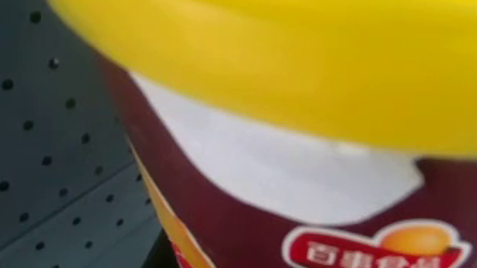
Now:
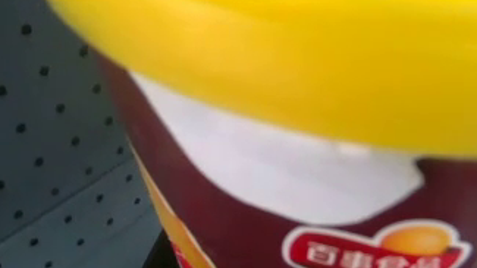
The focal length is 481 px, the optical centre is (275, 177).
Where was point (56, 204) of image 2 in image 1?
[64, 206]
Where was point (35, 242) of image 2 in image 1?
[42, 246]
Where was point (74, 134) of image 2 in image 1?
[84, 131]
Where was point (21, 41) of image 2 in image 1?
[29, 31]
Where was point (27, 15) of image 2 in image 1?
[35, 2]
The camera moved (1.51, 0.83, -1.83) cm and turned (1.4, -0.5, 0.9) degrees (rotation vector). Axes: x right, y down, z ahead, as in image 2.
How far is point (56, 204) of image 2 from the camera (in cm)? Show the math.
In image 1: (64, 206)
Lens distortion: small
With the camera's turn undone = (64, 206) rotated by (-1.4, 0.5, -0.9) degrees = (69, 221)
Parallax in y = 221 - 204 = 17 px
Pixels from centre = 221 - 177 = 44 px
Depth = (focal length * move down - pixels from centre * move ahead) / parallax = (481 * 0.83 - 44 * (-1.83)) / 17 = (399.23 - (-80.52)) / 17 = 479.75 / 17 = 28.2 cm
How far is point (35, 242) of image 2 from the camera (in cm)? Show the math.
In image 1: (42, 246)
Lens distortion: small
With the camera's turn undone = (42, 246) rotated by (-1.4, 0.5, -0.9) degrees = (47, 261)
Parallax in y = 261 - 242 = 19 px
Pixels from centre = 261 - 177 = 84 px
Depth = (focal length * move down - pixels from centre * move ahead) / parallax = (481 * 0.83 - 84 * (-1.83)) / 19 = (399.23 - (-153.72)) / 19 = 552.95 / 19 = 29.1 cm
